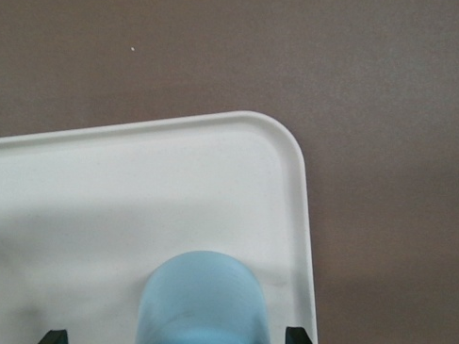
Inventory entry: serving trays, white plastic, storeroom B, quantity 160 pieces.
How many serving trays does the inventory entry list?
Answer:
The entry lists 160 pieces.
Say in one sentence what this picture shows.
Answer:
A light blue cup sits on a white tray on a brown surface, with dark gripper tips at the bottom edge.
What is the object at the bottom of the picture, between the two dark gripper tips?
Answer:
It looks like a light blue cup.
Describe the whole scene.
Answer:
A white tray with a rounded corner lies on a plain brown surface. A light blue cup is on the tray near the bottom of the view, with a dark gripper tip on either side of it. The brown surface to the right of the tray is empty.
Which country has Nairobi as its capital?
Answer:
Kenya
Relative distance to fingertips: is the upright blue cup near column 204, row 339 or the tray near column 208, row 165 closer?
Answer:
The upright blue cup
